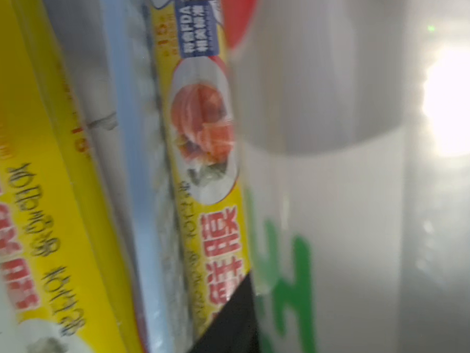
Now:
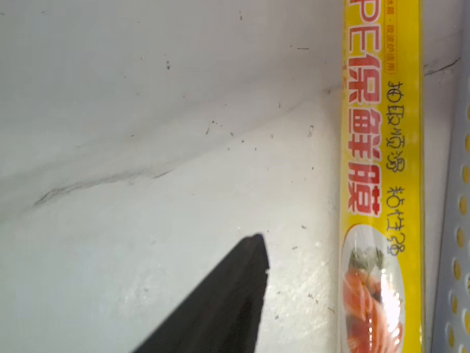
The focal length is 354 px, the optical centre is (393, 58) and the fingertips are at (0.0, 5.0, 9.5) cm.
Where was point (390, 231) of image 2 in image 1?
[59, 314]
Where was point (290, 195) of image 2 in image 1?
out of view
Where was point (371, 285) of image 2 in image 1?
out of view
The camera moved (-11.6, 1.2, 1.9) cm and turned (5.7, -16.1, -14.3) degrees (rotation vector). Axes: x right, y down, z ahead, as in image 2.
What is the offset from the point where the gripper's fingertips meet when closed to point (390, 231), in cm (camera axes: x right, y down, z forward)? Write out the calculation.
In image 1: (59, 314)
Lens distortion: small
With the camera's turn undone = (59, 314) rotated by (-5.7, 16.1, 14.3) degrees = (153, 242)
Parallax in x = 153 − 390 = -237 px
Pixels from centre = 153 − 393 = -240 px
Depth = (focal length × move right − pixels from centre × move ahead) ÷ parallax = (354 × (-11.6) − (-240) × 1.9) ÷ (-237) = (-4106.4 − (-456)) ÷ (-237) = -3650.4 ÷ (-237) = 15.4 cm
Right of the camera ≈ -0.1 cm
Down from the camera ≈ 7.0 cm
Offset = (right, down, depth) − fingertips = (-0.1, 7.0, 15.4) − (0.0, 5.0, 9.5) = (-0.1, 2.0, 5.9) cm
Between the fingers? no
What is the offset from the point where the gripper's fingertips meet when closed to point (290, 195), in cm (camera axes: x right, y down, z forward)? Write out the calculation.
In image 1: out of view, so can't triangulate
Estimated depth ≈ 17.9 cm
Right of the camera ≈ -5.2 cm
Down from the camera ≈ 6.5 cm
Offset = (right, down, depth) − fingertips = (-5.2, 6.5, 17.9) − (0.0, 5.0, 9.5) = (-5.2, 1.5, 8.4) cm
Between the fingers? no
